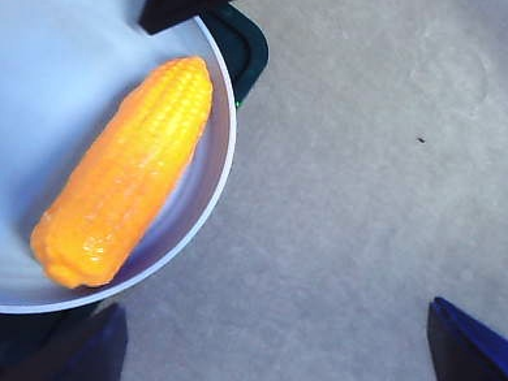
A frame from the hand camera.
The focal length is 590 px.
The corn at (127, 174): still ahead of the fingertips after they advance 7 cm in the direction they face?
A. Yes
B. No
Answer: A. Yes
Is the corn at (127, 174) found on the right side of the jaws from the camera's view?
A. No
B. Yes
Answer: A. No
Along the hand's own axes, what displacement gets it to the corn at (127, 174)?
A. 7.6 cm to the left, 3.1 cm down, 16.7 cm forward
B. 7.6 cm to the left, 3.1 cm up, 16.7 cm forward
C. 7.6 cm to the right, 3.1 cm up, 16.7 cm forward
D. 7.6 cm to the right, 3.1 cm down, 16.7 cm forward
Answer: A. 7.6 cm to the left, 3.1 cm down, 16.7 cm forward
